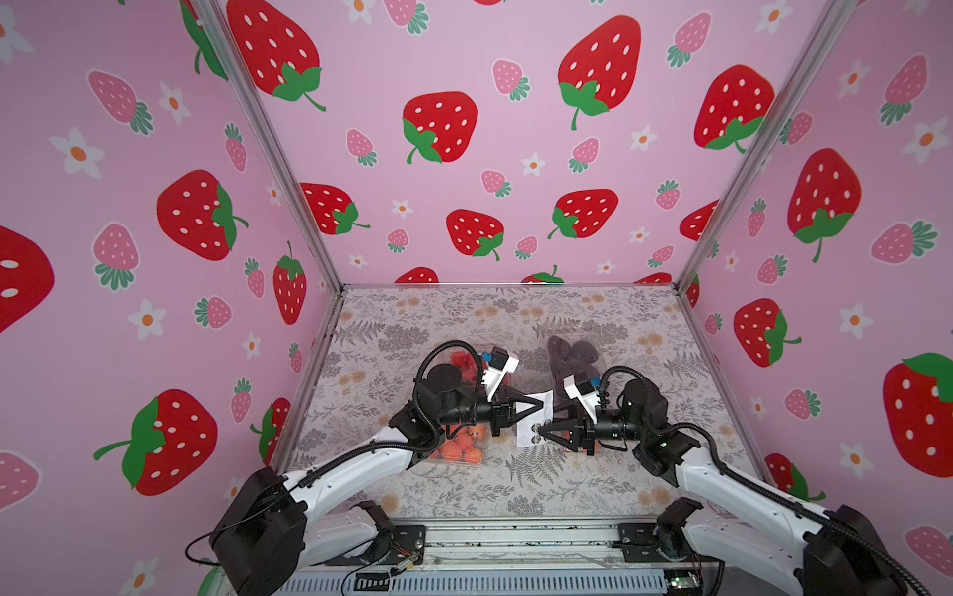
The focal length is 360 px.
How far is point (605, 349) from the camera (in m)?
1.077
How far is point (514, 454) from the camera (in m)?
0.881
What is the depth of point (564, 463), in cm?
86.8
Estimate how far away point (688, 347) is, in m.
1.080
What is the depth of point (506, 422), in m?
0.660
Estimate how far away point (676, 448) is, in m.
0.605
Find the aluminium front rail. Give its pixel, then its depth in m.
(592, 545), 0.765 m
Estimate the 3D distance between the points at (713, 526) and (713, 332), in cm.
67.1
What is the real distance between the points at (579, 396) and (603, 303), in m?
0.621
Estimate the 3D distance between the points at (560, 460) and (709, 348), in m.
0.633
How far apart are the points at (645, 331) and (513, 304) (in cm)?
42.1
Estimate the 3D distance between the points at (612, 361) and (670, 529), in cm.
46.8
